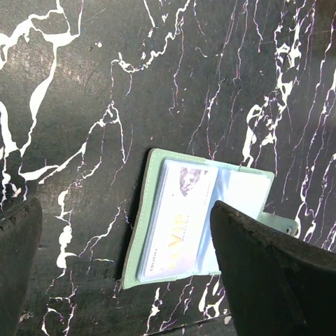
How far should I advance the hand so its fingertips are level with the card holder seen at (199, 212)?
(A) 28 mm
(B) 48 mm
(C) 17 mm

B

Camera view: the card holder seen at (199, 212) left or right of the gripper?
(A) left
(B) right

B

